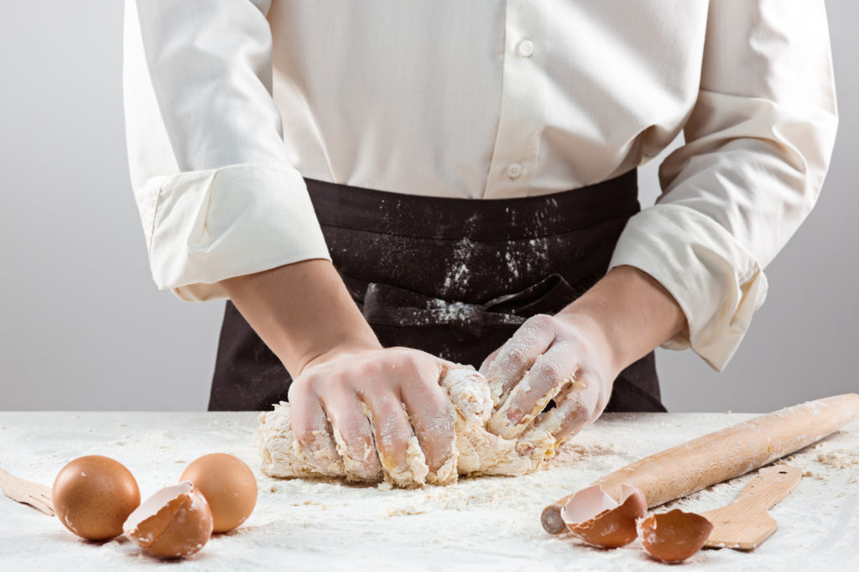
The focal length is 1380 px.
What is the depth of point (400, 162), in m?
1.100
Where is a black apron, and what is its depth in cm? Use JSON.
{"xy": [450, 279], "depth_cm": 111.7}
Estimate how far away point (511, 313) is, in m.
1.131
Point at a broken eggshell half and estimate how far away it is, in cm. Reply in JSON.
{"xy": [171, 522], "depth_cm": 76.8}
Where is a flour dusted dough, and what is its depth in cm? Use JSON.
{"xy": [415, 471], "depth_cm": 89.7}
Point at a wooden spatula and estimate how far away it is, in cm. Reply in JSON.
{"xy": [752, 509], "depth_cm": 84.9}
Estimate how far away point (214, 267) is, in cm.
98.3
